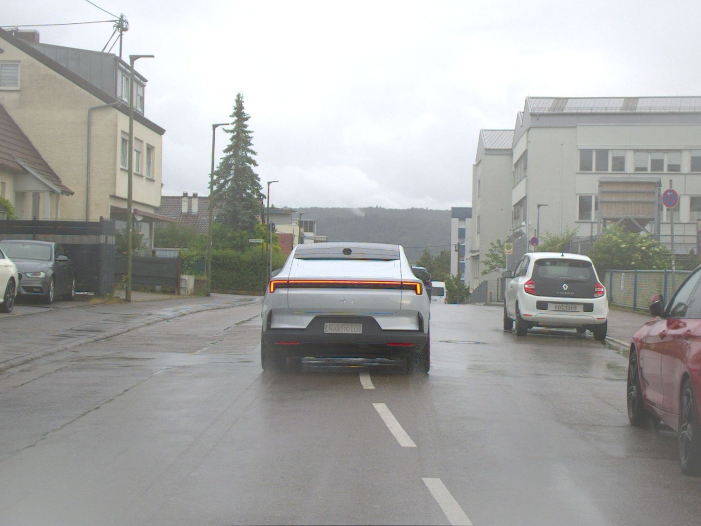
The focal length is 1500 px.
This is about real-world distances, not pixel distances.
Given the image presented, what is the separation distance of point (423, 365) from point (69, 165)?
1559 inches

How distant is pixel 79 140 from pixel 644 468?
46.0 m

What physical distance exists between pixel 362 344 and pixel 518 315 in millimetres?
13627

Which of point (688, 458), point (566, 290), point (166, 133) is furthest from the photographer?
point (166, 133)

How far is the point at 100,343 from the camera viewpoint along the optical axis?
21.6m

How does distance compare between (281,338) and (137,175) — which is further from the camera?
(137,175)

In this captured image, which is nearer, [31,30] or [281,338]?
[281,338]

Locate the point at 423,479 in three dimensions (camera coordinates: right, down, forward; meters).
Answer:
(0.46, 1.37, 9.58)

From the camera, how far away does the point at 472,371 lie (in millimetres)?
17701

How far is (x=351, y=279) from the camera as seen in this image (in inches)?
646

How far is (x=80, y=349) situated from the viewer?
20.6 meters

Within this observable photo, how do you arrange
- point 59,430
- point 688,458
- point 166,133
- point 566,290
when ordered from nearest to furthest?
1. point 688,458
2. point 59,430
3. point 566,290
4. point 166,133

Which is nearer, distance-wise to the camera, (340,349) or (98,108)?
(340,349)

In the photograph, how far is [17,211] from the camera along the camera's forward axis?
46.4 m

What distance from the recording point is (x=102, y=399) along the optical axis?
47.5 ft

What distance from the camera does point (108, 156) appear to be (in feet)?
179

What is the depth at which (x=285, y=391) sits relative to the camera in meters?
15.4

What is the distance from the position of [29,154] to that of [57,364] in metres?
32.0

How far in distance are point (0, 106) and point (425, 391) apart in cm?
3853

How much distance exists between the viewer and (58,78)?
54514 mm

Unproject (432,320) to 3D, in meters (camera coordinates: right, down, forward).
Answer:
(0.91, 0.63, 16.62)

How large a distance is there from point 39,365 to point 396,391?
5233mm

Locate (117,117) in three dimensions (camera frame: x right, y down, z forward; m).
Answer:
(-8.46, -5.24, 54.45)
